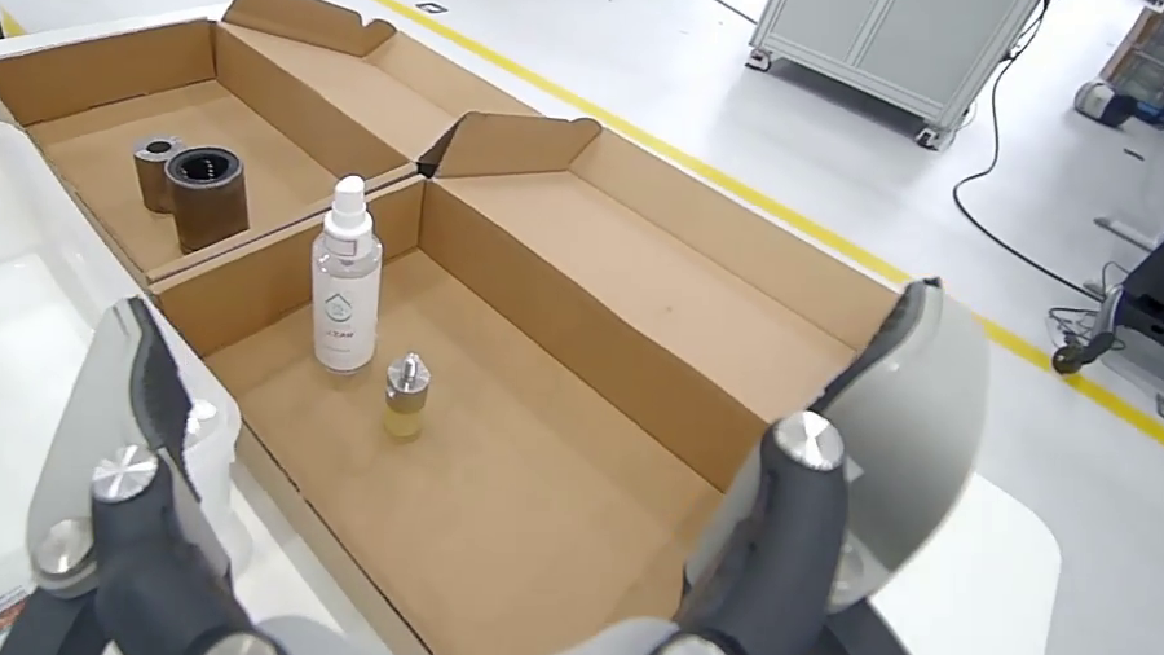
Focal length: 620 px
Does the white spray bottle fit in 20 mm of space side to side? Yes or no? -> no
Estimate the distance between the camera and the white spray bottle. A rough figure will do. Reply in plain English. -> The white spray bottle sits about 353 mm away.
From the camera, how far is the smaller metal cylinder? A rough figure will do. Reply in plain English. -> Somewhere near 461 mm.
